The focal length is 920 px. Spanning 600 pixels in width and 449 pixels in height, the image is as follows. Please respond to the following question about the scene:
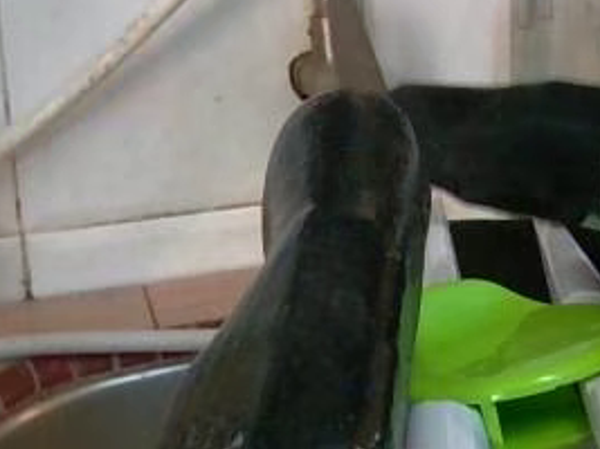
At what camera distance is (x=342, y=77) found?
454 millimetres

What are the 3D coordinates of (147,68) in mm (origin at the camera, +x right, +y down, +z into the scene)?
(-80, -83, 493)

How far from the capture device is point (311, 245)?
0.07 m

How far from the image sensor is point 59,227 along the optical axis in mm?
504

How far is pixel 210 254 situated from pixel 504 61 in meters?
0.21

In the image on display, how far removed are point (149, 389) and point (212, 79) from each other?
0.17m

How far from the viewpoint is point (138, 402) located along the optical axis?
446mm

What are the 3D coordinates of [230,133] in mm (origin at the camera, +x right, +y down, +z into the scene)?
(-38, -51, 515)

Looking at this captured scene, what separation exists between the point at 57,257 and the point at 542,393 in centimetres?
44.9

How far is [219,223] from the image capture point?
52.7cm

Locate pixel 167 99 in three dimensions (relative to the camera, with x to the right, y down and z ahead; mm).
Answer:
(-70, -68, 500)

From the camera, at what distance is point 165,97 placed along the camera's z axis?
1.639 feet

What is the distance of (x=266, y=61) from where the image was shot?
50.9cm

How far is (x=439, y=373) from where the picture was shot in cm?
8.3

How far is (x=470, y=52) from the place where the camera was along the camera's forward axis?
0.54 m

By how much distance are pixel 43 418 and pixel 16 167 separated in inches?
5.29

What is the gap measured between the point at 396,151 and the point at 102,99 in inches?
16.65

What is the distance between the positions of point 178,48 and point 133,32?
32 millimetres
